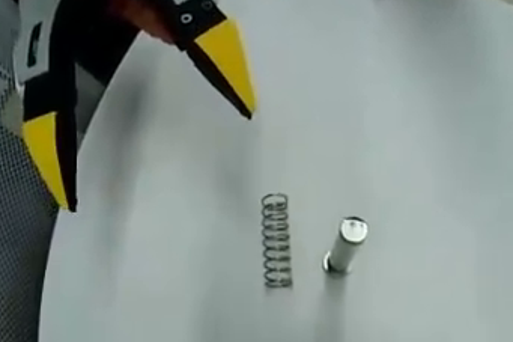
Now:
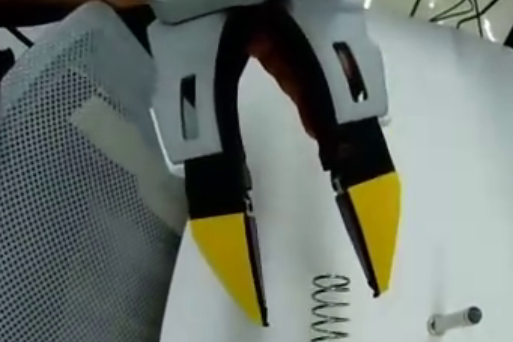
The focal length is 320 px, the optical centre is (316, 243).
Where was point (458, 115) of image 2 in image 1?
[368, 37]
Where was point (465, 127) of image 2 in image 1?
[377, 47]
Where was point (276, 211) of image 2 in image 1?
[145, 150]
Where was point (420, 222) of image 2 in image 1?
[311, 141]
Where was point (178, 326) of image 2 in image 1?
[49, 283]
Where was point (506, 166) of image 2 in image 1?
[429, 82]
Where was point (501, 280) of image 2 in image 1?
[428, 205]
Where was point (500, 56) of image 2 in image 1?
out of view
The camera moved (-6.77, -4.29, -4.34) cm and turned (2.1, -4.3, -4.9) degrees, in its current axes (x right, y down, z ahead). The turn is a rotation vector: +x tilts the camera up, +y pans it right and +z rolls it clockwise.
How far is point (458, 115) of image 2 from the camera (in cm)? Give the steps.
Match in image 1: (368, 37)
Lens distortion: too large to triangulate
Estimated depth ≈ 30.3 cm
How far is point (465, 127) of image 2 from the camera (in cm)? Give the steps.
Match in image 1: (377, 47)
Lens distortion: too large to triangulate
Estimated depth ≈ 29.7 cm
